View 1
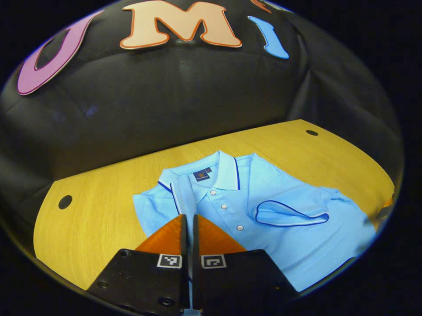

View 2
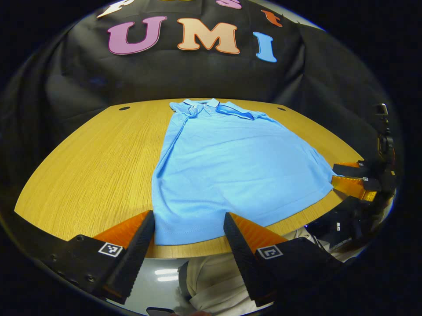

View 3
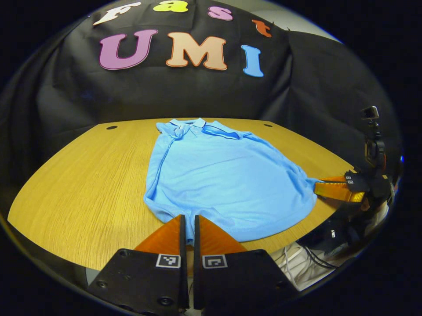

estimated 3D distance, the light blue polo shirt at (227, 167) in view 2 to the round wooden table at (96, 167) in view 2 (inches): 9.6
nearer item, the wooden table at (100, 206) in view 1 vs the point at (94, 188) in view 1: wooden table at (100, 206) in view 1
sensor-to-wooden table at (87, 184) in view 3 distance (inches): 7.3
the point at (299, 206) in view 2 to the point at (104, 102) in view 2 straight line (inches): 36.2
